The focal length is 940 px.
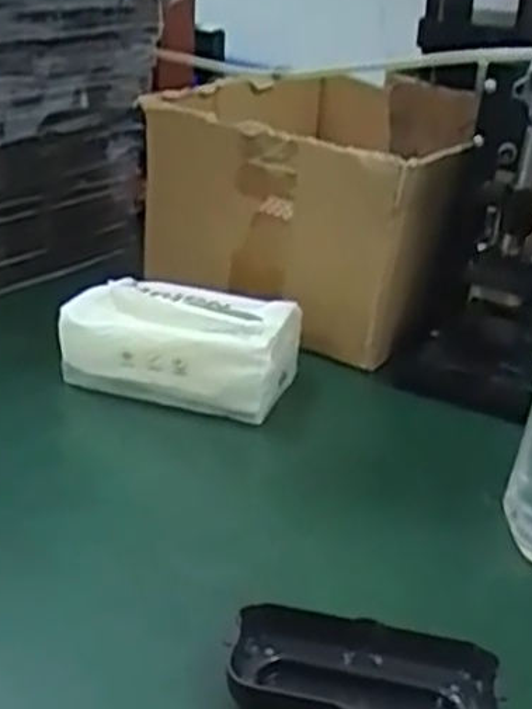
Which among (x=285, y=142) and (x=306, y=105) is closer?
(x=285, y=142)

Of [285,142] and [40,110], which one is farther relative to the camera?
[40,110]

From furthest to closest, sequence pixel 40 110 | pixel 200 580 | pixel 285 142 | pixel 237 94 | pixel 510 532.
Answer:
pixel 237 94 → pixel 40 110 → pixel 285 142 → pixel 510 532 → pixel 200 580

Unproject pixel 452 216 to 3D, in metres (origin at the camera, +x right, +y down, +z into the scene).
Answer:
(0.132, -0.095, 0.686)

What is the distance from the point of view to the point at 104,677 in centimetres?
39.0

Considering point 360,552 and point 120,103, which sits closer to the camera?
point 360,552

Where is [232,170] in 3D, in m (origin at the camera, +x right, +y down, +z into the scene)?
(-0.024, -0.127, 0.682)

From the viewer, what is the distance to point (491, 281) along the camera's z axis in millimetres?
641

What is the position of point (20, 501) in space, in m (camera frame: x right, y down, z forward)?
(-0.131, 0.078, 0.490)

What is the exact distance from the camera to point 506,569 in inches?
19.14

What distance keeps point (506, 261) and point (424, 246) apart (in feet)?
0.21

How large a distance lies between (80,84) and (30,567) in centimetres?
46.2

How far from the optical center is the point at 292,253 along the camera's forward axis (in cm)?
68.6

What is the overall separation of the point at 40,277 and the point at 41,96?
0.14 metres

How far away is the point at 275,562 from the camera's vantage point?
470 mm

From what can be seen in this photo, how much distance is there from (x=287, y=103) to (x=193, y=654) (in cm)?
57.1

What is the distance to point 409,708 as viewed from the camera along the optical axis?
38.3 cm

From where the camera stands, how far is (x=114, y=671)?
39.3 cm

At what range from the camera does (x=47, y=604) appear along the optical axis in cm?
42.5

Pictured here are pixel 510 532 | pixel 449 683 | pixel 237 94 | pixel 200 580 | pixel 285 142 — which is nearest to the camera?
pixel 449 683

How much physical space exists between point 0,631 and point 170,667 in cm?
7.9

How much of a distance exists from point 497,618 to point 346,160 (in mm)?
329

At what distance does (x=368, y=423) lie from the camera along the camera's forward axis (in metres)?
0.63
